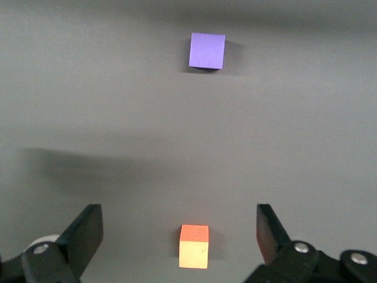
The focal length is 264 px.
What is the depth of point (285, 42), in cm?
52.3
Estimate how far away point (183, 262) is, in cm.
54.9
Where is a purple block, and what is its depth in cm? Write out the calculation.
Location: (207, 50)
Opposite edges: (189, 50), (224, 53)
Apparent span = sqrt((224 - 189)^2 + (53 - 50)^2) = 35 px
Physical span ≈ 6.4 cm
Distance = focal length * physical span / apparent span = 264 * 6.4 / 35 = 48.3 cm
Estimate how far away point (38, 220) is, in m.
0.61
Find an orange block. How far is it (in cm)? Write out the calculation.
Location: (193, 247)
Opposite edges: (178, 245), (208, 247)
Apparent span = sqrt((208 - 178)^2 + (247 - 245)^2) = 30 px
Physical span ≈ 6.2 cm
Distance = focal length * physical span / apparent span = 264 * 6.2 / 30 = 54.6 cm
